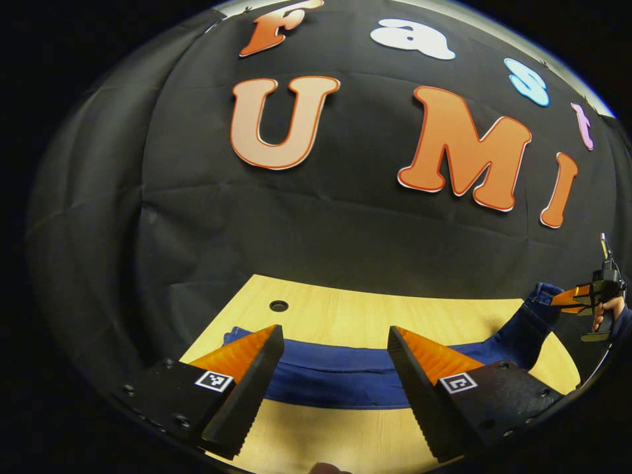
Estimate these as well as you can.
Input: At what distance from the camera does the light wooden table at pixel column 345, row 316 appear?
A) 22 in B) 10 in C) 5 in D) 2 in
Output: A
Input: At what distance from the camera does the surface at column 474, row 252 appear?
A) 10 in B) 19 in C) 2 in D) 5 in
Output: B
Input: At what distance from the camera does the surface at column 433, row 288 appear?
A) 23 in B) 12 in
Output: A
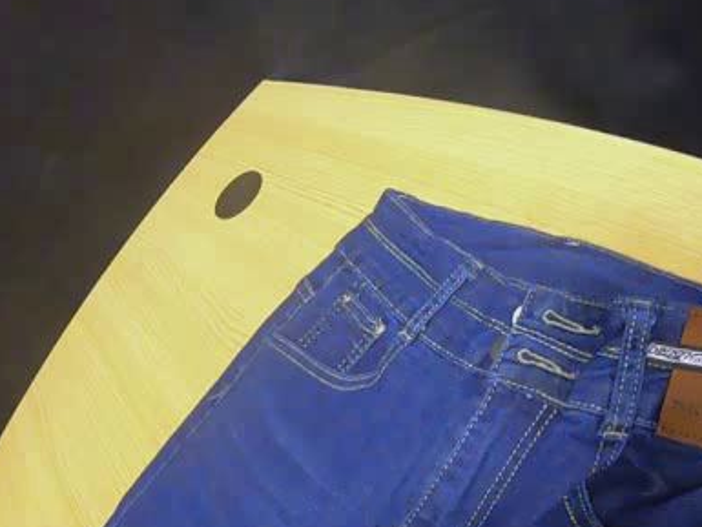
Input: At what distance from the camera does the jeans at pixel column 434, row 464 appear?
A) 6 in B) 4 in C) 9 in
Output: C
Input: At what distance from the camera does the surface at column 467, row 436 appear?
A) 9 in B) 17 in
Output: A
Input: At what distance from the camera does the waist at pixel column 580, row 327 appear?
A) 19 in B) 9 in
Output: B
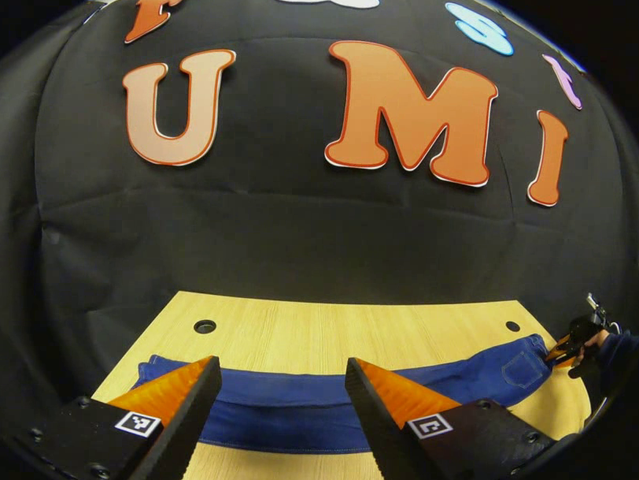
Input: At what distance from the camera does the tabletop at pixel column 204, row 325 appear?
A) 42 in B) 85 in C) 172 in D) 21 in
Output: D
Input: At what distance from the camera does the wooden table at pixel column 333, row 330 appear?
A) 15 in B) 22 in
Output: B
Input: At what distance from the camera does the surface at column 388, row 338 appear?
A) 11 in B) 42 in C) 21 in D) 5 in
Output: C
